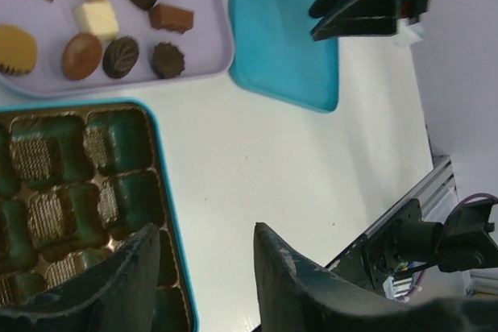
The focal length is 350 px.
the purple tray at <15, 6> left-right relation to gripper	left
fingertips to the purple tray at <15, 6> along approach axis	16.2 centimeters
